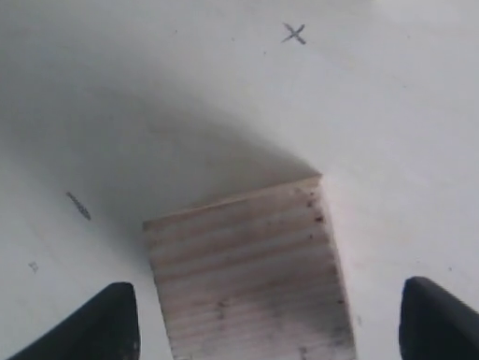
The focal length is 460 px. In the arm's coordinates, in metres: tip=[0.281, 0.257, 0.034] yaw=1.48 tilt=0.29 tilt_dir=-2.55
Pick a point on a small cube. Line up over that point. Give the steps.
Small cube: pixel (247, 273)
Spot straight below the gripper: (272, 310)
Gap right in the image ≈ -0.007 m
Gap up in the image ≈ 0.009 m
Image right, in the arm's axes = (cos(yaw), sin(yaw)) = (cos(1.48), sin(1.48)) = (0.091, 0.996)
Image up, in the arm's axes = (-sin(yaw), cos(yaw)) = (-0.996, 0.091)
Move = gap right × image right + gap up × image up = -0.007 × (0.091, 0.996) + 0.009 × (-0.996, 0.091) = (-0.010, -0.006) m
New position = tip + move = (0.281, 0.257) + (-0.010, -0.006) = (0.271, 0.251) m
Length of the move = √((-0.010)² + (-0.006)²) = 0.012 m
Lined up before the move (within 0.02 m)? 0.012 < 0.02, so yes
